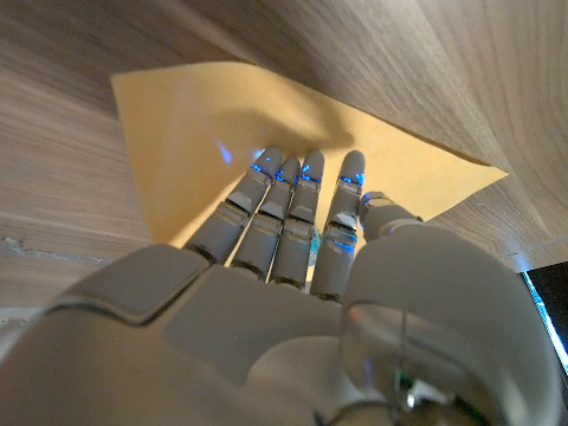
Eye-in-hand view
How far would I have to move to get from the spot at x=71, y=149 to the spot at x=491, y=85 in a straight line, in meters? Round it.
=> The distance is about 0.21 m.
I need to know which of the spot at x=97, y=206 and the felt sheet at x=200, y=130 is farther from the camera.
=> The spot at x=97, y=206 is more distant.
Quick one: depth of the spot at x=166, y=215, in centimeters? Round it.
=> It's 19 cm away.
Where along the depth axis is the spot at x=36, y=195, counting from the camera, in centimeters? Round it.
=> The camera is 16 cm from the spot at x=36, y=195.
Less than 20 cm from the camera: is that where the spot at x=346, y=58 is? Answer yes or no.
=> Yes.
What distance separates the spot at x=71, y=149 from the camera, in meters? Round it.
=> Around 0.14 m.
